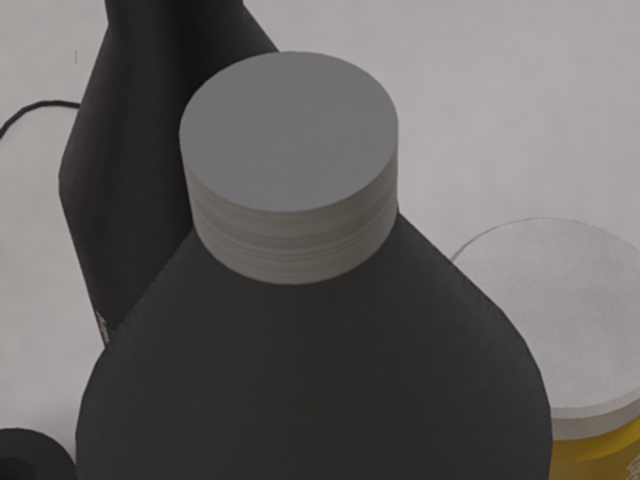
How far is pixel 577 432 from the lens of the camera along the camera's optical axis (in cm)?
33.2

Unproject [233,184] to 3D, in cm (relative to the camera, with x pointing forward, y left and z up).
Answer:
(16.8, 1.1, 0.7)

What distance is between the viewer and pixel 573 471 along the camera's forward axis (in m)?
0.342

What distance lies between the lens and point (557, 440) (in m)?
0.338

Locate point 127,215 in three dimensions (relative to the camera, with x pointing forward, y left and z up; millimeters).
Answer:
(310, 47, 6)

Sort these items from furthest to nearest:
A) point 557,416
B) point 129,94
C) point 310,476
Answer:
point 557,416 → point 129,94 → point 310,476

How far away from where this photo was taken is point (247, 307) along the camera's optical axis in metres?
0.184

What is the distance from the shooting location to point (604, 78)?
613mm

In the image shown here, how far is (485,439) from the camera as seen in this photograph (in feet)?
0.688

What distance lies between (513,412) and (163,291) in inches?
2.50

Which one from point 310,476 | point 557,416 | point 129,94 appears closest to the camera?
point 310,476

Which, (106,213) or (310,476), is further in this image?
(106,213)

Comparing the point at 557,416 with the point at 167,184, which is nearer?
the point at 167,184

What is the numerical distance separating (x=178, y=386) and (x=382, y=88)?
0.188ft

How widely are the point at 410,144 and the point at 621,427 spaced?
0.891 feet

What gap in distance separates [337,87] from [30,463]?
33.2 cm

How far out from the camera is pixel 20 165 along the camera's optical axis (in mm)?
592

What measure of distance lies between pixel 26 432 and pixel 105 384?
0.893ft

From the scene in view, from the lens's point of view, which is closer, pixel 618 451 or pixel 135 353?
pixel 135 353

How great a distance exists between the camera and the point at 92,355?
0.525m

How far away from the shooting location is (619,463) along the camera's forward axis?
34.7 cm

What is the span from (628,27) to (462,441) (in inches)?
18.50

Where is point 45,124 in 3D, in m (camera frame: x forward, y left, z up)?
(0.608, 0.131, 0.055)
